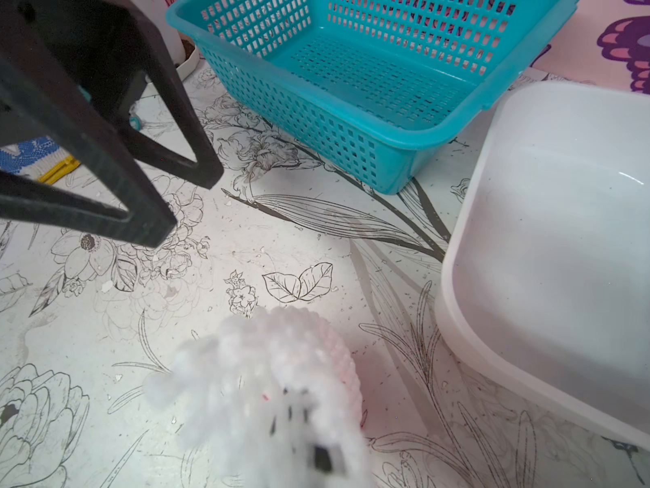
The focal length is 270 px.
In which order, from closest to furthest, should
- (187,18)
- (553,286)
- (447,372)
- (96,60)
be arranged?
(96,60), (447,372), (553,286), (187,18)

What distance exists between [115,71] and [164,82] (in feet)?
0.080

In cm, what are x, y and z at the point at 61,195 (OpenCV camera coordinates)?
(-9.1, -1.6, 8.8)

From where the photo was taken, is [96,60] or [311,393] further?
[96,60]

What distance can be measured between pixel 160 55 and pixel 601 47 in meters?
0.463

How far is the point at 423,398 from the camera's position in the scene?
0.205 metres

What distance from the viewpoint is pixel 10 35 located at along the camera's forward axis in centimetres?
6.3

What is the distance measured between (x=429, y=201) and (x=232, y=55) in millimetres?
227

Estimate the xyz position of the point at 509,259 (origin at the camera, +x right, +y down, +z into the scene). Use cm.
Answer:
(15.7, 1.2, 25.0)

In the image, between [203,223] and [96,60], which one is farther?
[203,223]

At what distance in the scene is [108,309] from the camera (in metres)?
0.248

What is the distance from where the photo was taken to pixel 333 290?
246mm

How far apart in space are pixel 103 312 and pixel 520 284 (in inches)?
14.65

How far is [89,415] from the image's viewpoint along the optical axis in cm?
20.8

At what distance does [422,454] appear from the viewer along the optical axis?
0.625 feet

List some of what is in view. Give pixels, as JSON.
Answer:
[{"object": "apple", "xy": [353, 380]}, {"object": "foam net", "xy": [258, 380]}]

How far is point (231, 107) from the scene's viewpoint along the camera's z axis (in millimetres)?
376

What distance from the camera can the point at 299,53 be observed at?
422 millimetres
